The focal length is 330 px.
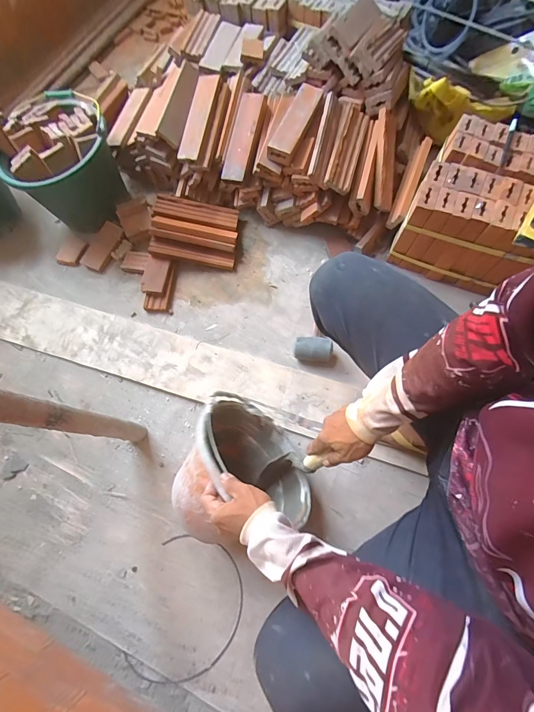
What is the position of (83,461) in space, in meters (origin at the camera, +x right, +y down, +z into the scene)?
(-0.426, 0.245, 0.775)

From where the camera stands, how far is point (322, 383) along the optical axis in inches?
31.99

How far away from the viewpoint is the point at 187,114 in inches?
34.81

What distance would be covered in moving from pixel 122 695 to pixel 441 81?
1.481 metres

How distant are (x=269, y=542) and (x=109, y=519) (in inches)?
19.41

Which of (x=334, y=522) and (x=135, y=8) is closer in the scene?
(x=334, y=522)

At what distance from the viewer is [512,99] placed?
2.999ft

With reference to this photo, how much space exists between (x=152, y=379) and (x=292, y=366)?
34.9 cm

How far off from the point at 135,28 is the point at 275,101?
0.900 m

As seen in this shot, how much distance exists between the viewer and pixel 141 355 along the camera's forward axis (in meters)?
0.853

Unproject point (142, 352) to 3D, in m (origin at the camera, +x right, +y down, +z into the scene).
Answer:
(-0.318, -0.010, 0.855)

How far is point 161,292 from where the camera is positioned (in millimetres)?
902

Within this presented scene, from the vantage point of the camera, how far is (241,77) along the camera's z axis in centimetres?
90.9

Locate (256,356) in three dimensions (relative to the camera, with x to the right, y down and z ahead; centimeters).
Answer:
(-2.6, 0.2, 84.6)

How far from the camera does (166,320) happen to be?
901mm

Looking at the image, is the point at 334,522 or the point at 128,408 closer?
the point at 334,522

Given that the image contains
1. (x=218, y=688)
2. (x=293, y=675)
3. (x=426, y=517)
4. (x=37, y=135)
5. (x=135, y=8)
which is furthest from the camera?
(x=135, y=8)

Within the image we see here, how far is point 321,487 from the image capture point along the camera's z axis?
2.408 feet

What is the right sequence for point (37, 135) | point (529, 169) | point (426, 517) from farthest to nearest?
point (37, 135), point (529, 169), point (426, 517)

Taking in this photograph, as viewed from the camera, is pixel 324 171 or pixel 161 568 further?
pixel 324 171

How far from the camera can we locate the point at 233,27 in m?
0.971

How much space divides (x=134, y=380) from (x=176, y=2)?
1539mm

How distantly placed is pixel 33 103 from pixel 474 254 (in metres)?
1.187
